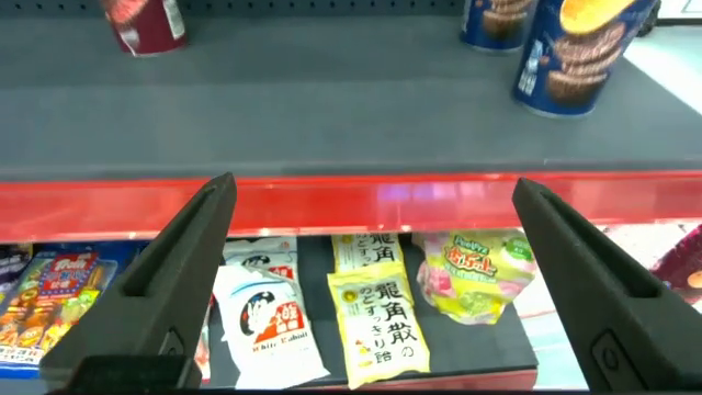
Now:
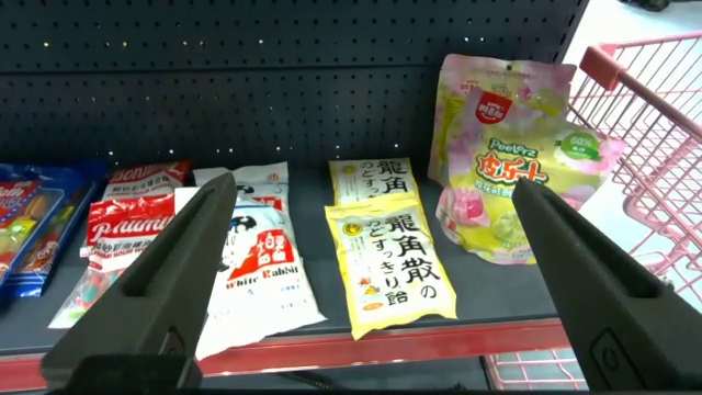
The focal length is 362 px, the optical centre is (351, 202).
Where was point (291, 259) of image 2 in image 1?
[302, 326]
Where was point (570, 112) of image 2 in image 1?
hidden
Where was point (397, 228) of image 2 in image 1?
[385, 296]
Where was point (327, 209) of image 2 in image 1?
[329, 276]
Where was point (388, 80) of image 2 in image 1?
hidden
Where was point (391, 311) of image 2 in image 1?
[378, 367]
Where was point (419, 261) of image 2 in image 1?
[401, 325]
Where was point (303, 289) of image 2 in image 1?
[311, 350]
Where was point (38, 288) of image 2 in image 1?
hidden
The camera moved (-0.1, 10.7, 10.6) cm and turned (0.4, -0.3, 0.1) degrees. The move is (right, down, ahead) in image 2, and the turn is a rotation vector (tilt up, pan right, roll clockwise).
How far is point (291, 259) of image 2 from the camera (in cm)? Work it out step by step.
Match in image 1: (302, 326)
Lens distortion: small
Corrected for the turn = (302, 326) rotated by (-0.4, 0.3, -0.1) degrees = (304, 329)
Disparity in y = 329 - 259 = 70 px
Pixels from centre = 329 - 202 = 127 px
Depth = (focal length * move down - pixels from centre * move ahead) / disparity = (362 * 10.7 - 127 * 10.6) / 70 = (3873.4 - 1346.2) / 70 = 2527.2 / 70 = 36.1 cm
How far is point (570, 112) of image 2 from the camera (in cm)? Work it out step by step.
Match in image 1: hidden, so can't triangulate
Estimated depth ≈ 41.0 cm
